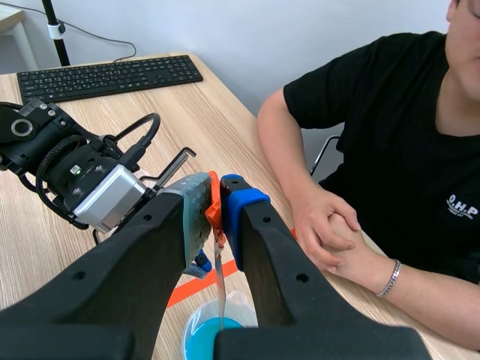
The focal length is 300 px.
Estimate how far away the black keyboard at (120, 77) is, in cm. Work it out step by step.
Real size ≈ 41.5 cm
Edge pixels: (19, 89), (197, 68)
Size in pixels = √((197 − 19)² + (89 − 68)²) = 179 px
Distance from the camera = focal length × real size / size in pixels = 300 × 41.5 / 179 = 69.6 cm
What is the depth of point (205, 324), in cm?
37.0
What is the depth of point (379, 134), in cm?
56.4
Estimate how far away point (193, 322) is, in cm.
33.6
